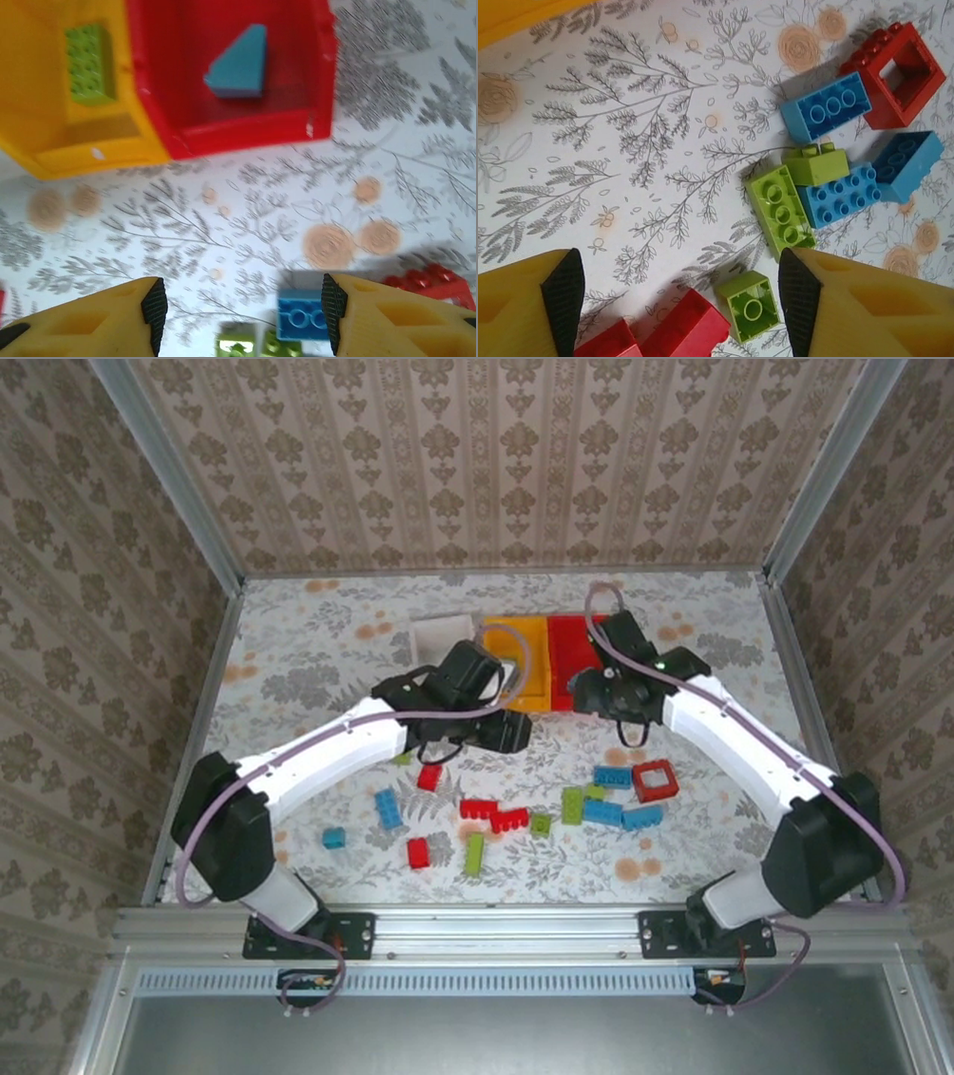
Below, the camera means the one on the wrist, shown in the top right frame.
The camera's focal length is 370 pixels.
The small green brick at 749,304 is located 17.5 cm from the end effector's fingertips.
